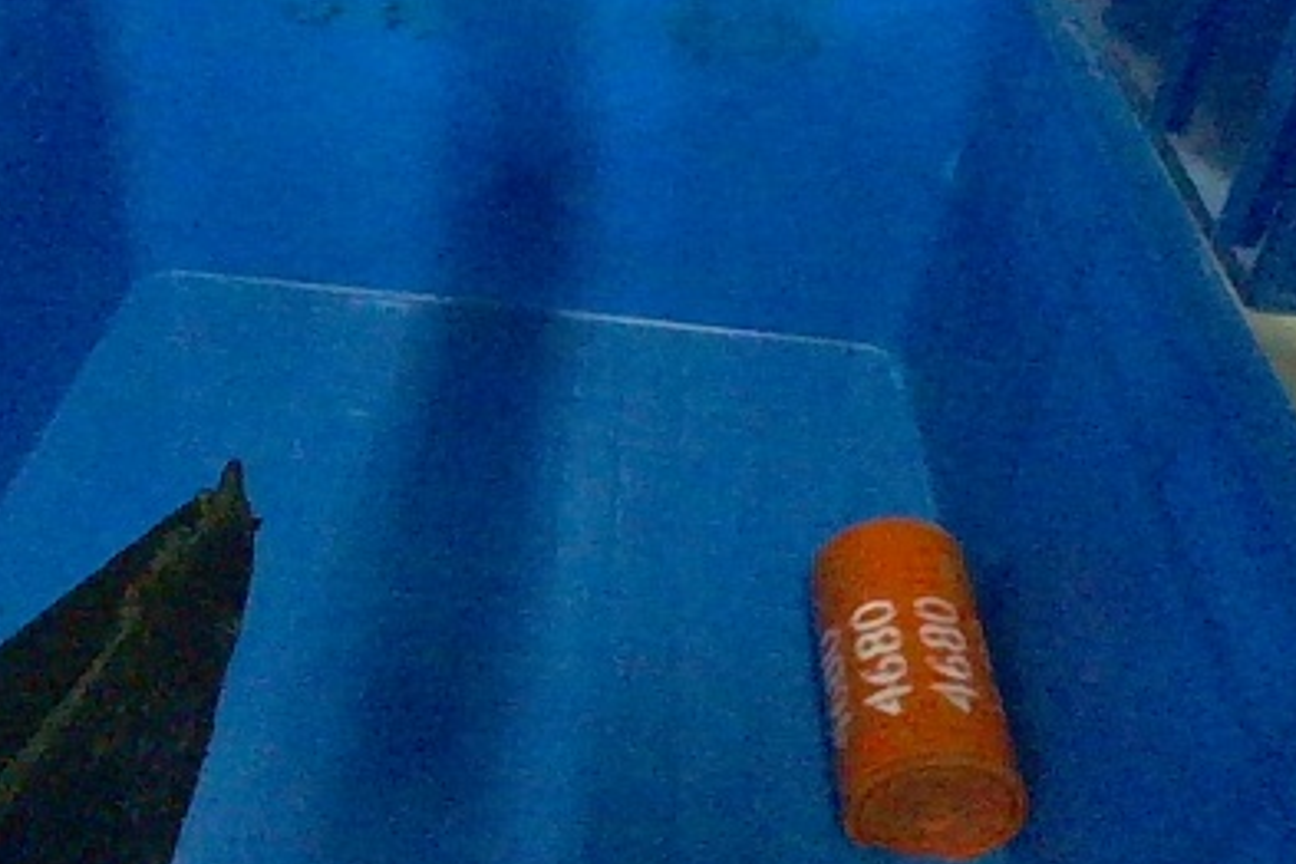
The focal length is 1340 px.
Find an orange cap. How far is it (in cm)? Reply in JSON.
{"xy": [921, 684], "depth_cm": 33.1}
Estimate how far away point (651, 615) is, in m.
0.398
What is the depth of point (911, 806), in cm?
32.1
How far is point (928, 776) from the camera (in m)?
0.314
